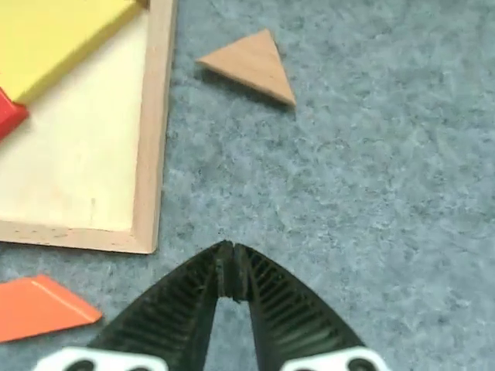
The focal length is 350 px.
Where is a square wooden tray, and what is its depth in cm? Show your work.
Position in the image: (81, 174)
Opposite edges: (32, 116), (166, 127)
Apparent size = sqrt((166 - 32)^2 + (127 - 116)^2) = 134 px
Real size: about 6.1 cm
Distance from the camera = focal length * real size / apparent size = 350 * 6.1 / 134 = 15.9 cm
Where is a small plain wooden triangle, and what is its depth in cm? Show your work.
Position in the image: (250, 61)
Opposite edges: (245, 84), (269, 30)
Apparent size = sqrt((269 - 245)^2 + (84 - 30)^2) = 59 px
Real size: about 2.4 cm
Distance from the camera = focal length * real size / apparent size = 350 * 2.4 / 59 = 14.2 cm
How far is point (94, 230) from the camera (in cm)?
15.7
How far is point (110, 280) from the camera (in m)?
0.16
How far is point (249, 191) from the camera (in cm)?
16.0
